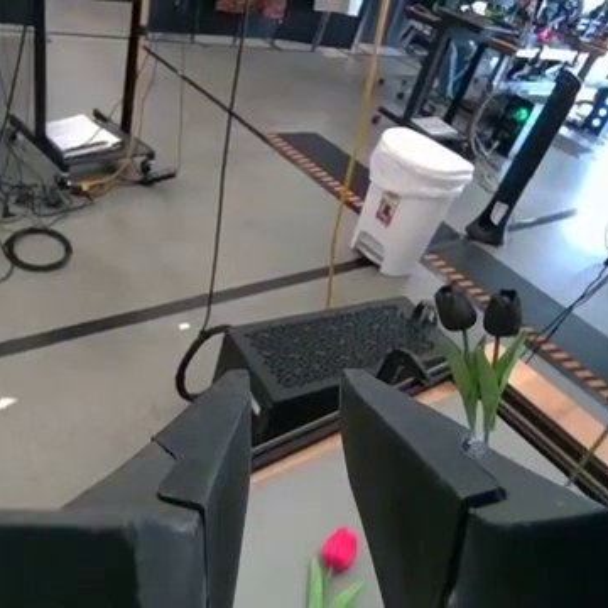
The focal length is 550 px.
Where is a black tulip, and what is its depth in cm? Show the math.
Position in the image: (455, 309)
Endpoints: (443, 287), (465, 330)
Size in pixels = √((465 − 443)² + (330 − 287)²) = 48 px
Real size ≈ 4.8 cm
Depth = focal length × real size / size in pixels = 550 × 4.8 / 48 = 55.0 cm
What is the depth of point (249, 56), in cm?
518.5
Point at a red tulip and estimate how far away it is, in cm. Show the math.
Position in the image: (338, 548)
Endpoints: (329, 566), (351, 533)
Size in pixels = √((351 − 329)² + (566 − 533)²) = 40 px
Real size ≈ 4.3 cm
Depth = focal length × real size / size in pixels = 550 × 4.3 / 40 = 59.1 cm
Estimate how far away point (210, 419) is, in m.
0.08
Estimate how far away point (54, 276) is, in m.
2.17
